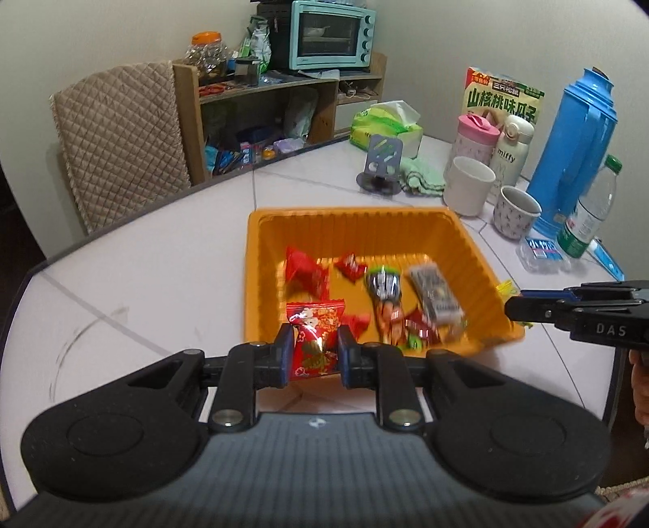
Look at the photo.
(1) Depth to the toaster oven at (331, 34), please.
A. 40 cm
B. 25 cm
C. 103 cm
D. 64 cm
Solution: C
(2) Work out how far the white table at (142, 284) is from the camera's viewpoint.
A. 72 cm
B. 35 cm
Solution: B
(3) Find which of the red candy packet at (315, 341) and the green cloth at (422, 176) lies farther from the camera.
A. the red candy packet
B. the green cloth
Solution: B
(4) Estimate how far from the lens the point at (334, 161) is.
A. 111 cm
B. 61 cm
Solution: B
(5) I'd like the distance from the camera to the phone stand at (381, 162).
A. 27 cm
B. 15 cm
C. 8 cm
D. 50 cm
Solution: D
